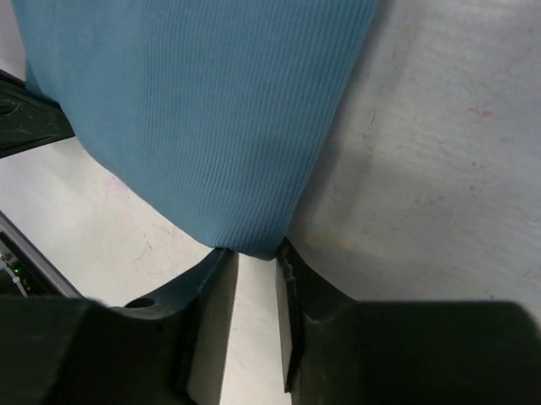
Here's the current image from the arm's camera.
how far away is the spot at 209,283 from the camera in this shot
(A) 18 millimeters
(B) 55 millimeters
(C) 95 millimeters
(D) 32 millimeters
(C)
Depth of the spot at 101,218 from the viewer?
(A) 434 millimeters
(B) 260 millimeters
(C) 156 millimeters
(B)
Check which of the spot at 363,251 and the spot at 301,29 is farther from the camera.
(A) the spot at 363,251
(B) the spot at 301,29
(A)
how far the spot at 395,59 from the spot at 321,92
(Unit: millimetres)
23 millimeters
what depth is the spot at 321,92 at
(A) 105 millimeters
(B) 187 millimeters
(A)
